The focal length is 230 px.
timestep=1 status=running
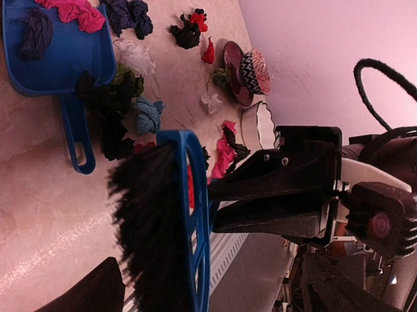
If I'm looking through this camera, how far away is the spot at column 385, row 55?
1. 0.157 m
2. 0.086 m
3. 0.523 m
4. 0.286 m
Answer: 3. 0.523 m
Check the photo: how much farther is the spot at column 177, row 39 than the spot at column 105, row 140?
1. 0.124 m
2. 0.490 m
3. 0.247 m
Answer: 1. 0.124 m
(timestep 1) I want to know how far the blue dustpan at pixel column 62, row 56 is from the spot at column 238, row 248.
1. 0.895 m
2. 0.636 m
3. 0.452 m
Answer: 3. 0.452 m
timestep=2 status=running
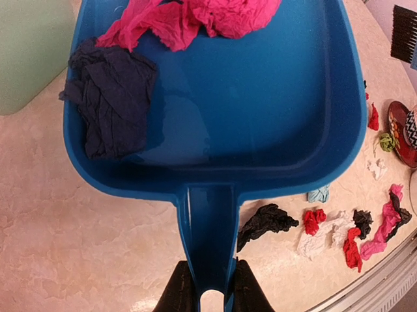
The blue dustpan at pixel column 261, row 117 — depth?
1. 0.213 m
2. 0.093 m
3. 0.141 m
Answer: 2. 0.093 m
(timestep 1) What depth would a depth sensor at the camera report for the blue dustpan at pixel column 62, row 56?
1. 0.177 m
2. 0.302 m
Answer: 1. 0.177 m
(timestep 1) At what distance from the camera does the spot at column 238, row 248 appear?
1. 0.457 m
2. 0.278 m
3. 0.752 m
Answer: 1. 0.457 m
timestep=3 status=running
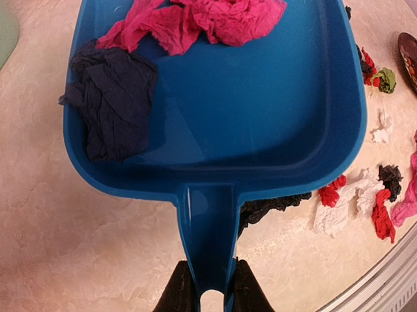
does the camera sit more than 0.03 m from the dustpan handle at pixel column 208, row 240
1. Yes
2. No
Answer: 1. Yes
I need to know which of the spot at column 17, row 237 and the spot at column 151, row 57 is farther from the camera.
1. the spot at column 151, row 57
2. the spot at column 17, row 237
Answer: 2. the spot at column 17, row 237
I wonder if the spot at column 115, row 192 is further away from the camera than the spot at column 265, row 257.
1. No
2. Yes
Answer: 1. No
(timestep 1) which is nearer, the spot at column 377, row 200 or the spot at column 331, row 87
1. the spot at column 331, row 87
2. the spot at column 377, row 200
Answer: 2. the spot at column 377, row 200
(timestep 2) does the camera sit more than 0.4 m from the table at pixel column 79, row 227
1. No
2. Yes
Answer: 1. No
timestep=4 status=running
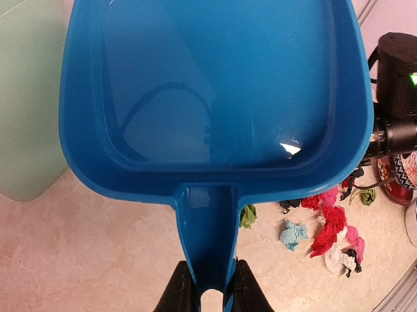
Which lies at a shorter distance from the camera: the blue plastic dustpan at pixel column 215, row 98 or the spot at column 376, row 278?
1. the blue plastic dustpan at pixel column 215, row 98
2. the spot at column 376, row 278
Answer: 1. the blue plastic dustpan at pixel column 215, row 98
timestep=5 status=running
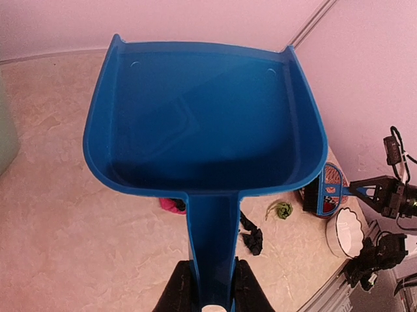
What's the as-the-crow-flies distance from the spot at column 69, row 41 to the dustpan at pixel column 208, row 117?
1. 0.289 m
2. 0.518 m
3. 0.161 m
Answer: 2. 0.518 m
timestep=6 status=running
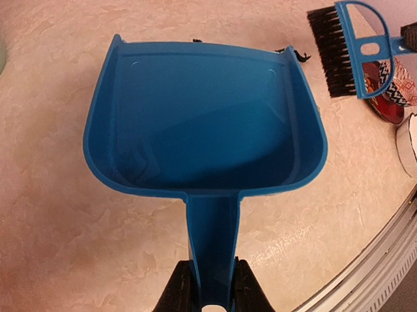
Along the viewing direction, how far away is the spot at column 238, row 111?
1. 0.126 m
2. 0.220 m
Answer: 1. 0.126 m
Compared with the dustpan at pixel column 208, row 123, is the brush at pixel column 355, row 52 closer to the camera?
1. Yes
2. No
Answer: 2. No
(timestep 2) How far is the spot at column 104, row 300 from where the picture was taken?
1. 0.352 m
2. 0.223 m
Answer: 2. 0.223 m
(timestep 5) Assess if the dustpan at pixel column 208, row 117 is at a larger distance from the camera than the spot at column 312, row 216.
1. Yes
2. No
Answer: 2. No
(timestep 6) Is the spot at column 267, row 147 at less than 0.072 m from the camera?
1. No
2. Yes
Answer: 1. No
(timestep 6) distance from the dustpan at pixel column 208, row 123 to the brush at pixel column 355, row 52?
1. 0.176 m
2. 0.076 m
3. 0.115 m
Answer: 1. 0.176 m
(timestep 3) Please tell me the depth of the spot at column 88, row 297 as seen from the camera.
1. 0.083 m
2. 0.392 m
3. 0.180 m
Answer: 3. 0.180 m
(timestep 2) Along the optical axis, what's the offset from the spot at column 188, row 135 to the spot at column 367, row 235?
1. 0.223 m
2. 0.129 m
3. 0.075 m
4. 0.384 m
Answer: 1. 0.223 m
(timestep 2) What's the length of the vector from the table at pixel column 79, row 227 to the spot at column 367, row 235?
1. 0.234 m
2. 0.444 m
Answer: 2. 0.444 m
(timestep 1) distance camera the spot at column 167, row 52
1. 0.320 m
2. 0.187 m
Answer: 1. 0.320 m
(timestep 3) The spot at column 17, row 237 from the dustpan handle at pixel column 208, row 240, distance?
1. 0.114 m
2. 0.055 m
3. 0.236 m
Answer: 3. 0.236 m
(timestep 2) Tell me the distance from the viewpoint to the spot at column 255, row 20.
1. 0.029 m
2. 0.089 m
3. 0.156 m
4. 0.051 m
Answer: 2. 0.089 m
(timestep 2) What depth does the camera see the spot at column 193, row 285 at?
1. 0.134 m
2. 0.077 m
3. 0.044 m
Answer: 2. 0.077 m
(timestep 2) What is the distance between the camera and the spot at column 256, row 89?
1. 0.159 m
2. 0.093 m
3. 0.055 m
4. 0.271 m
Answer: 2. 0.093 m
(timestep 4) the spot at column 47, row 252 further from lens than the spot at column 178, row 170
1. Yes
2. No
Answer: 1. Yes
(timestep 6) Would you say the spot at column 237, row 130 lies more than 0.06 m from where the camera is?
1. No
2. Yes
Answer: 2. Yes
